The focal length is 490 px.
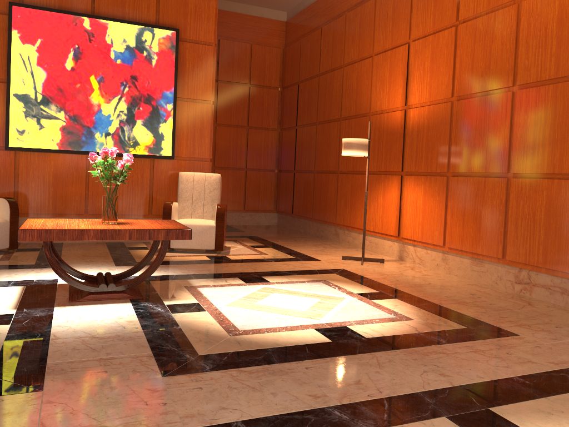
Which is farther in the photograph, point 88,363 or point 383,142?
point 383,142

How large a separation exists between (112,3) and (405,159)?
4199mm

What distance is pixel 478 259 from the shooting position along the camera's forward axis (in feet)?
16.2

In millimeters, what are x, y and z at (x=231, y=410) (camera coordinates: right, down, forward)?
(-214, 883, 2007)

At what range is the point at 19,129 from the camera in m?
5.89

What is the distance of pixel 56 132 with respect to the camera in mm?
6050

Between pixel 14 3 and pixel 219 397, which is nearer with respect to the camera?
pixel 219 397

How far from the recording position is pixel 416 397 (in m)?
2.21

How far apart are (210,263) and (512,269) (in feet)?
9.82

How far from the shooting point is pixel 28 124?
5.92m

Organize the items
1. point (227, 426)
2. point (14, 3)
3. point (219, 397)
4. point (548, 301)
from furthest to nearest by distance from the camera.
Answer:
point (14, 3)
point (548, 301)
point (219, 397)
point (227, 426)

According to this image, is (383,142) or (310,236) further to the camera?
(310,236)

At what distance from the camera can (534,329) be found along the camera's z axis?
11.0 ft

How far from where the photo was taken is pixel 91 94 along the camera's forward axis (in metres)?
6.18

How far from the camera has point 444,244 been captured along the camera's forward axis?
533 centimetres

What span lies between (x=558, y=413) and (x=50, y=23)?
249 inches

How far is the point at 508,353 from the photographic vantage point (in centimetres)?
284

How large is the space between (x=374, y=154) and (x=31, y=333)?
4.80 meters

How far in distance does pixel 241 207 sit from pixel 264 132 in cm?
152

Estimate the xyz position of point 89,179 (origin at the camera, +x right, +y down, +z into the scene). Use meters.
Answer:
(-2.49, -0.18, 6.29)

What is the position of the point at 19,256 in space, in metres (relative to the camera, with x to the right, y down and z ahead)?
(-2.80, 0.66, 5.19)

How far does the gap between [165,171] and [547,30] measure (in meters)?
4.70

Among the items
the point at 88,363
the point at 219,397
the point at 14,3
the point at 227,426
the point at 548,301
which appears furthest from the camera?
the point at 14,3
